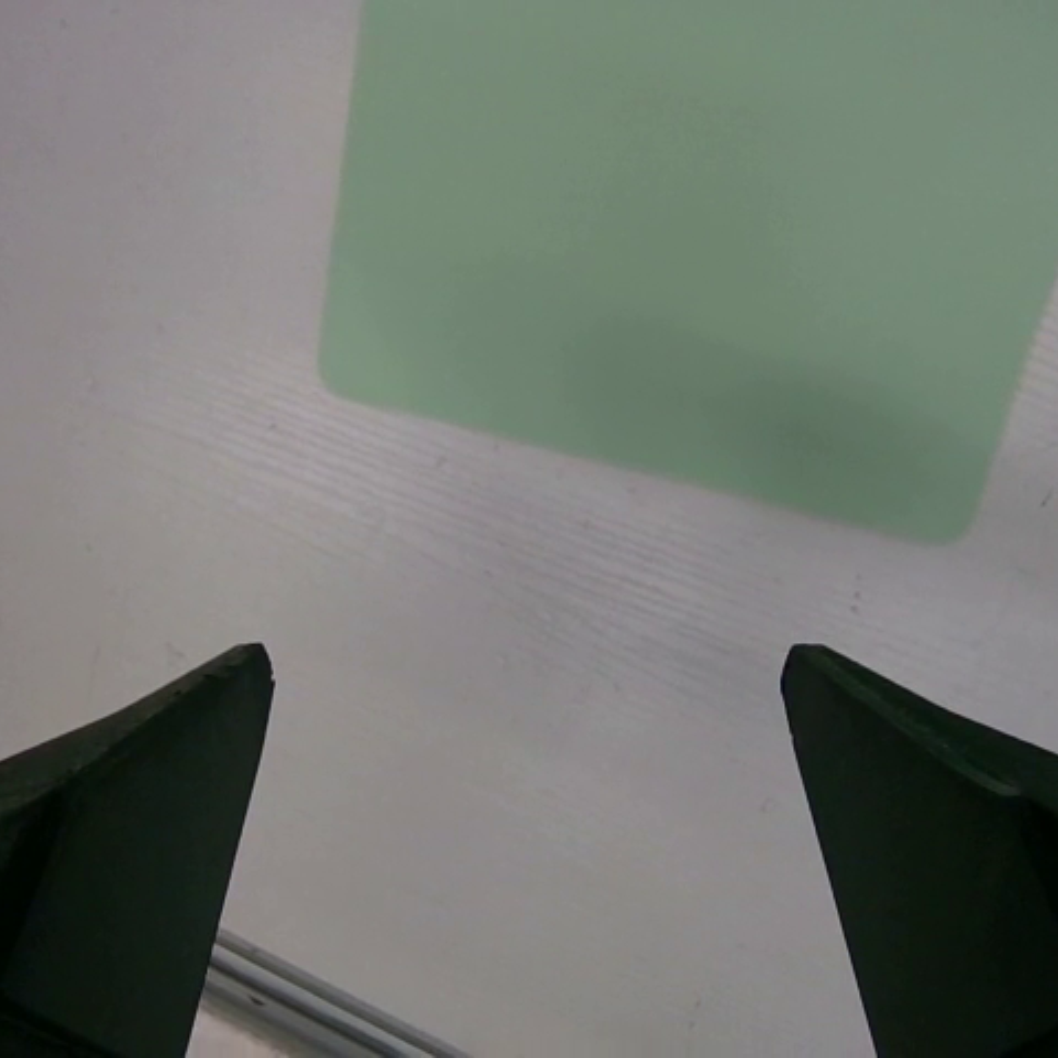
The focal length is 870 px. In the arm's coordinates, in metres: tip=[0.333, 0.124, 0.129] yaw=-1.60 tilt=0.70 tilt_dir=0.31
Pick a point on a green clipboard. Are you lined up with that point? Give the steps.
Green clipboard: at (702, 243)
Going straight down, the gripper lands at: (642, 526)
Error right in the picture ≈ 0.016 m
Error up in the picture ≈ 0.088 m
Picture right, in the arm's axes = (cos(yaw), sin(yaw)) = (cos(-1.60), sin(-1.60)) = (-0.029, -1.000)
Picture up, in the arm's axes = (-sin(yaw), cos(yaw)) = (1.000, -0.029)
Move = error right × picture right + error up × picture up = 0.016 × (-0.029, -1.000) + 0.088 × (1.000, -0.029) = (0.088, -0.019) m
Target = tip + move = (0.333, 0.124) + (0.088, -0.019) = (0.421, 0.105) m
Distance to move = √(0.088² + (-0.019)²) = 0.090 m
Lined up (within 0.02 m)? 0.090 ≥ 0.02, so no
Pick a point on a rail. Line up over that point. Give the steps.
Rail: at (258, 968)
Going straight down, the gripper lands at: (642, 526)
Error right in the picture ≈ -0.161 m
Error up in the picture ≈ -0.200 m
Picture right, in the arm's axes = (cos(yaw), sin(yaw)) = (cos(-1.60), sin(-1.60)) = (-0.029, -1.000)
Picture up, in the arm's axes = (-sin(yaw), cos(yaw)) = (1.000, -0.029)
Move = error right × picture right + error up × picture up = -0.161 × (-0.029, -1.000) + (-0.200) × (1.000, -0.029) = (-0.195, 0.167) m
Target = tip + move = (0.333, 0.124) + (-0.195, 0.167) = (0.138, 0.291) m
Distance to move = √((-0.195)² + 0.167²) = 0.257 m
Already lined up (within 0.02 m)? 0.257 ≥ 0.02, so no
